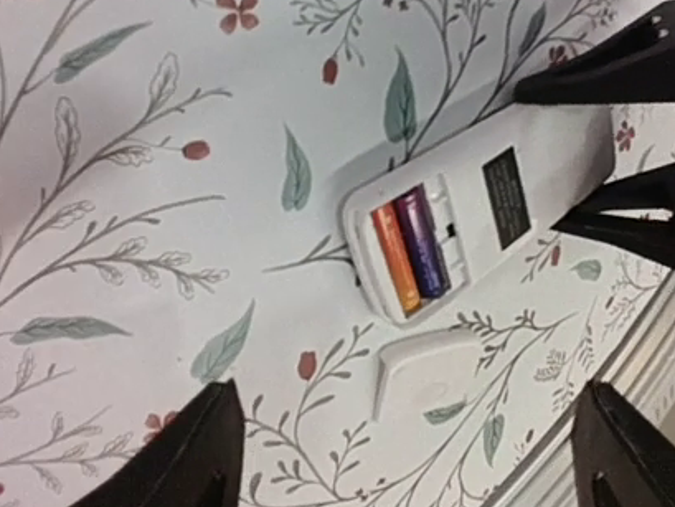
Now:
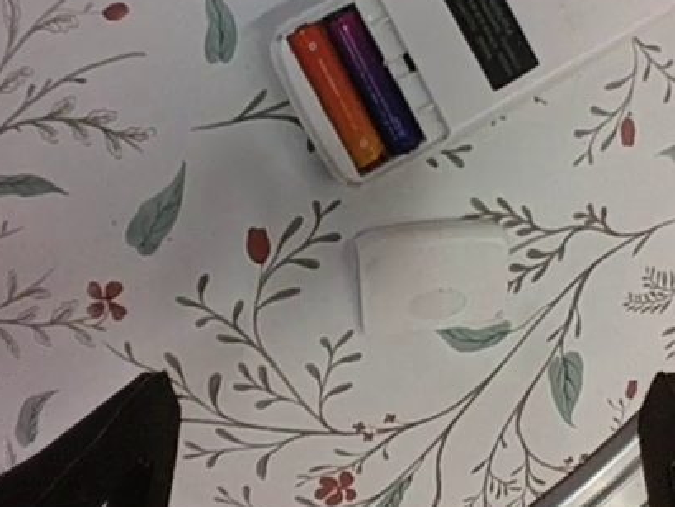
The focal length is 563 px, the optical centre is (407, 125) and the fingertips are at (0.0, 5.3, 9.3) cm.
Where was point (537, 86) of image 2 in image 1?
[525, 242]
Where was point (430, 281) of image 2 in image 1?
[427, 379]
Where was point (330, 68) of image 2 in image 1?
[400, 234]
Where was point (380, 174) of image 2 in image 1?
[418, 316]
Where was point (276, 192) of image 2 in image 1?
[327, 321]
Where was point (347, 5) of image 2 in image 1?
[417, 185]
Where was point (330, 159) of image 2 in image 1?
[384, 305]
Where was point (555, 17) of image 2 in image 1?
[547, 193]
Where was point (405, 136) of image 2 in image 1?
[438, 286]
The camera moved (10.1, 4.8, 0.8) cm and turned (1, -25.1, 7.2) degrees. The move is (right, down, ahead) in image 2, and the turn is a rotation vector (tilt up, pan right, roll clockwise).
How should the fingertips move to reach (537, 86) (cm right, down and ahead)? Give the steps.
Same point in image 1: (525, 242)
Lens distortion: small
With the camera's turn undone = (525, 242) rotated by (-1, 25.1, -7.2) degrees = (851, 243)
Parallax in x = 851 − 537 = 314 px
Pixels from centre = 851 − 407 = 444 px
Depth = (focal length × move right − pixels from centre × move ahead) / parallax = (563 × 10.1 − 444 × 0.8) / 314 = (5686.3 − 355.2) / 314 = 5331.1 / 314 = 17.0 cm
Right of the camera = (x − centre x) × depth / focal length = (537 − 407) × 17.0 / 563 = 3.9 cm
Down from the camera = (y − centre y) × depth / focal length = (86 − 125) × 17.0 / 563 = -1.2 cm
From the fingertips = (right, down, depth) − fingertips = (3.9, -1.2, 17.0) − (0.0, 5.3, 9.3) = (3.9, -6.5, 7.7) cm
Would the fingertips close on that exact spot? no
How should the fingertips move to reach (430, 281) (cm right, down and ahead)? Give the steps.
Same point in image 1: (427, 379)
Lens distortion: large, but it mostly cancels out here
With the camera's turn undone = (427, 379) rotated by (-1, 25.1, -7.2) degrees = (736, 405)
Parallax in x = 736 − 430 = 306 px
Pixels from centre = 736 − 407 = 329 px
Depth = (focal length × move right − pixels from centre × move ahead) / parallax = (563 × 10.1 − 329 × 0.8) / 306 = (5686.3 − 263.2) / 306 = 5423.1 / 306 = 17.7 cm
Right of the camera = (x − centre x) × depth / focal length = (430 − 407) × 17.7 / 563 = 0.7 cm
Down from the camera = (y − centre y) × depth / focal length = (281 − 125) × 17.7 / 563 = 4.9 cm
From the fingertips = (right, down, depth) − fingertips = (0.7, 4.9, 17.7) − (0.0, 5.3, 9.3) = (0.7, -0.4, 8.4) cm
Would the fingertips close on that exact spot? no
